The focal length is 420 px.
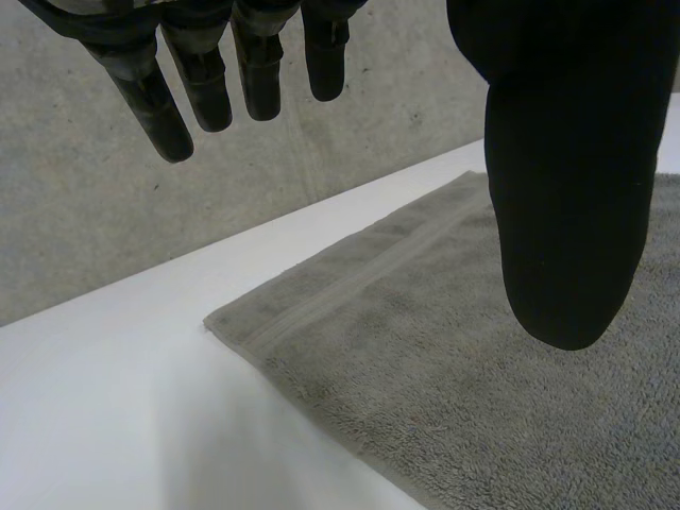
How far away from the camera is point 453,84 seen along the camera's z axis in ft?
2.34

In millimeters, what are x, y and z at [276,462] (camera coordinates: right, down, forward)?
(-34, 109, 222)

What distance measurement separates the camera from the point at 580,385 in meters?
0.21

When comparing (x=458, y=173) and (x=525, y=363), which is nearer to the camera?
(x=525, y=363)

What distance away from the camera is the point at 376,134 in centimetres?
67.4

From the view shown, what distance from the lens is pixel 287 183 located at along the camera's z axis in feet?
2.07

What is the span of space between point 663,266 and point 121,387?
41.1 cm

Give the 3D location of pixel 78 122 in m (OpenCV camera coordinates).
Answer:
(-0.312, -0.162, 0.491)

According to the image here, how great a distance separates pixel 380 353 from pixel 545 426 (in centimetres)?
10.8

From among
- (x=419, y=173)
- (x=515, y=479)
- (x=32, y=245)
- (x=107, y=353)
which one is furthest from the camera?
(x=419, y=173)

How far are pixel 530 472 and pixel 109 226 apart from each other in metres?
0.54

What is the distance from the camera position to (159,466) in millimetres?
242

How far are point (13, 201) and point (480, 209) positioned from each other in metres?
0.54

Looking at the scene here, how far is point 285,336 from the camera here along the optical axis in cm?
32.5

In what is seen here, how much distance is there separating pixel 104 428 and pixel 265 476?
143 mm

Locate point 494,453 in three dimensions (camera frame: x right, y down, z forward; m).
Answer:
(0.071, 0.091, 0.193)

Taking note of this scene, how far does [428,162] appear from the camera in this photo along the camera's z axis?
2.345 feet

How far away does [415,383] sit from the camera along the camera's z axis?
0.806ft

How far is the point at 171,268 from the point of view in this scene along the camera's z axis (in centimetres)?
55.4

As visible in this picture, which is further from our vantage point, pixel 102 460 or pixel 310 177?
pixel 310 177

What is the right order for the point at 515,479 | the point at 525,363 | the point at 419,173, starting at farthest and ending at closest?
the point at 419,173 → the point at 525,363 → the point at 515,479

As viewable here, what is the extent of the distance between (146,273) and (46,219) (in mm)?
131

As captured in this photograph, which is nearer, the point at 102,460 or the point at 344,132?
the point at 102,460
